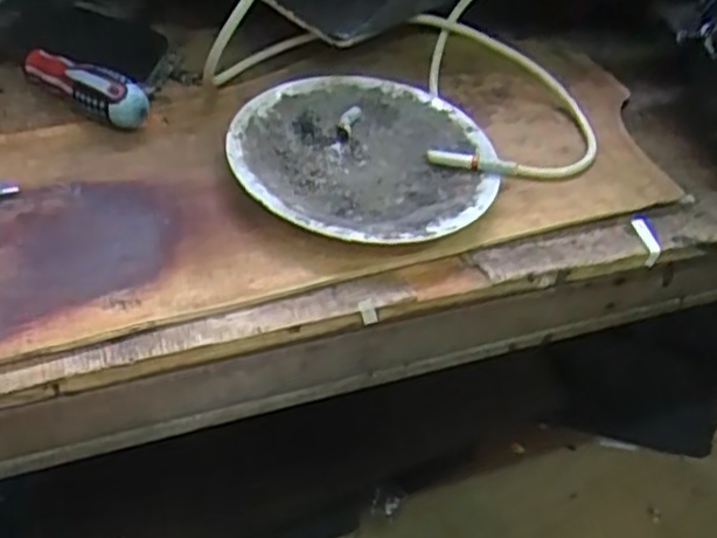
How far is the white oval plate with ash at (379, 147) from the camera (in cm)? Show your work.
Opposite edges: (225, 137), (500, 182)
Real size: about 18.4 cm
Apparent size = sqrt((500 - 225)^2 + (182 - 137)^2) = 279 px
Focal length: about 770 px
Depth = focal length * real size / apparent size = 770 * 18.4 / 279 = 50.8 cm
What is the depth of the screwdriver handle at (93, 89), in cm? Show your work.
Opposite edges: (29, 51), (146, 117)
Real size: about 8.9 cm
Apparent size = sqrt((146 - 29)^2 + (117 - 51)^2) = 134 px
Depth = focal length * real size / apparent size = 770 * 8.9 / 134 = 51.1 cm
